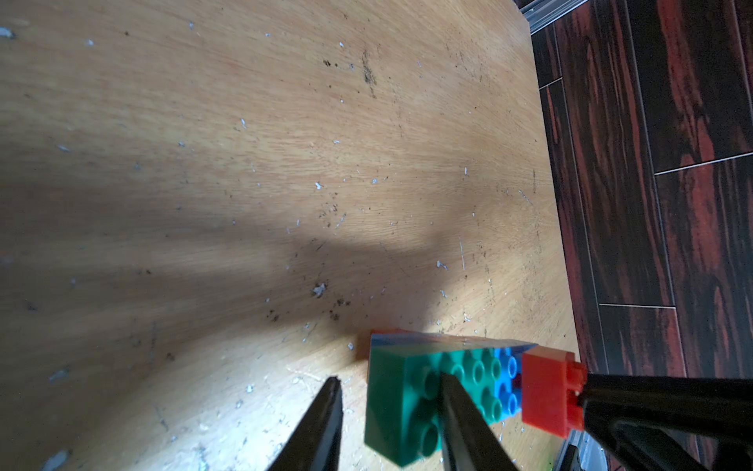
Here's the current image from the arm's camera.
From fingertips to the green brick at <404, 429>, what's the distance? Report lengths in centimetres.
1.6 centimetres
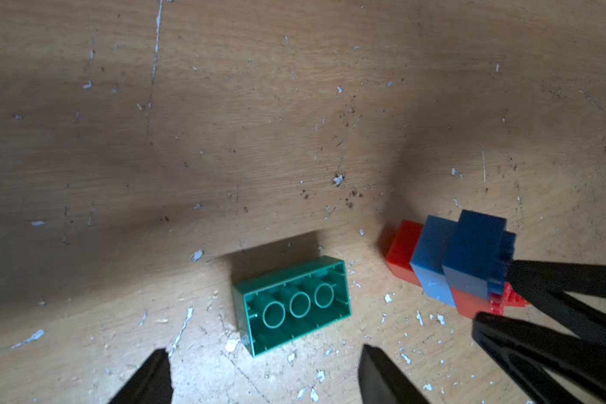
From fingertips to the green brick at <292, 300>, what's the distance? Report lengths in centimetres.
7.1 centimetres
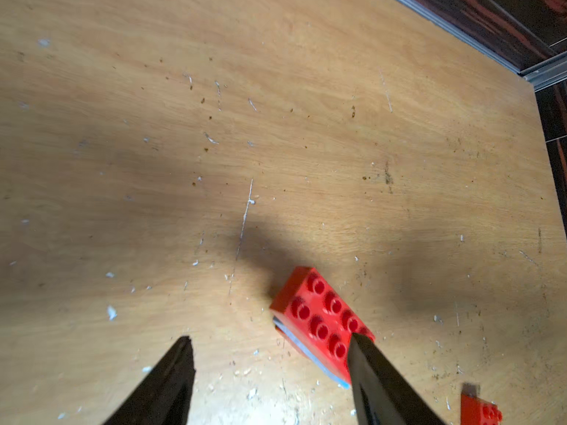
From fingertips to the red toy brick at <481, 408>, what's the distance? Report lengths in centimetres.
31.1 centimetres
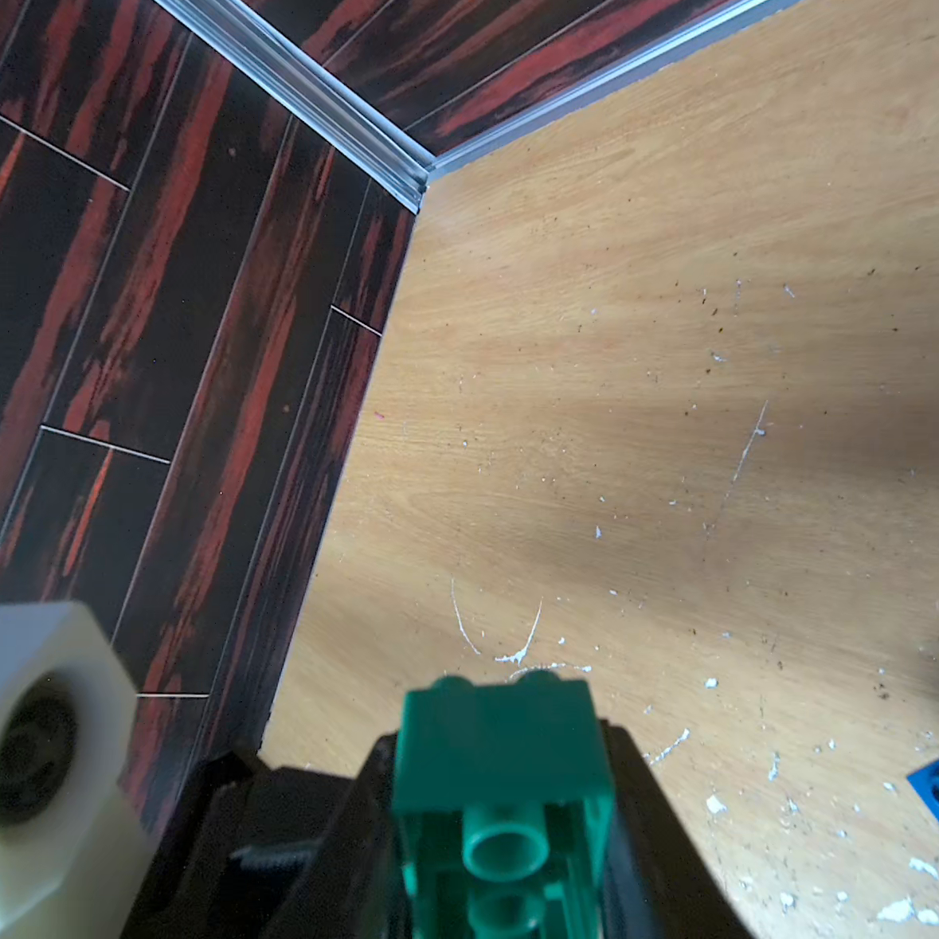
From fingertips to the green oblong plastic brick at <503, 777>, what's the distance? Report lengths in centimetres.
2.1 centimetres
